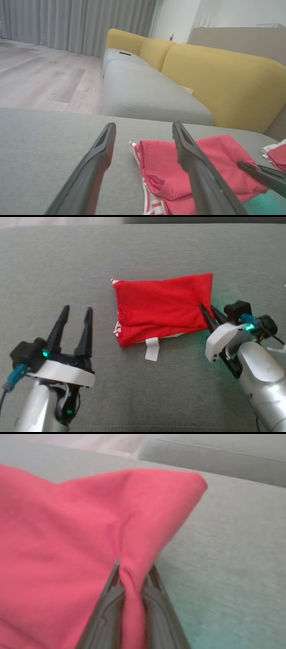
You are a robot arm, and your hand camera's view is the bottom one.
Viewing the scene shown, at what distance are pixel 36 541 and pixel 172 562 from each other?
10.2 cm

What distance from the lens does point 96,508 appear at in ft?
0.452

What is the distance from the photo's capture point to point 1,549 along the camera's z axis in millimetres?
127

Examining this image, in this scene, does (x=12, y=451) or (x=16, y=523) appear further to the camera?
(x=12, y=451)

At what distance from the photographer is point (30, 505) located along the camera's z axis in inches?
5.48

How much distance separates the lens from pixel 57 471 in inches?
10.63

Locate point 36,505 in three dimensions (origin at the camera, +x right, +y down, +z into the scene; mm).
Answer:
(-77, -26, 138)

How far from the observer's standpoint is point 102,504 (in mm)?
136

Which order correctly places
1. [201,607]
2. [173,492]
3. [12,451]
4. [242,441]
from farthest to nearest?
[242,441]
[12,451]
[201,607]
[173,492]

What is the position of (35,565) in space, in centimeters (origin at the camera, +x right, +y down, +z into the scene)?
(-6.7, 1.5, 11.8)

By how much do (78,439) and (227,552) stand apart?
1.448 m

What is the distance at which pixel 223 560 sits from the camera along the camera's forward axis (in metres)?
0.162

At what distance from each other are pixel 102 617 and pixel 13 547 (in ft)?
0.323

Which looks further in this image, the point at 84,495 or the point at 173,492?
the point at 84,495

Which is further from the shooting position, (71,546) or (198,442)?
(198,442)

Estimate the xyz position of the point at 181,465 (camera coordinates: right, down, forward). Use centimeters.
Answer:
(9.1, -18.0, 47.4)

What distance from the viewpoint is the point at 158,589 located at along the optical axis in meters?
0.080

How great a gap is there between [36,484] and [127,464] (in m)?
0.176

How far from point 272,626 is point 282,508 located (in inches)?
6.05

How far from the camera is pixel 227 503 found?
22.3 cm

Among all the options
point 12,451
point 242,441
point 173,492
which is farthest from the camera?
point 242,441

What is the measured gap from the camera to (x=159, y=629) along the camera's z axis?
2.50 inches
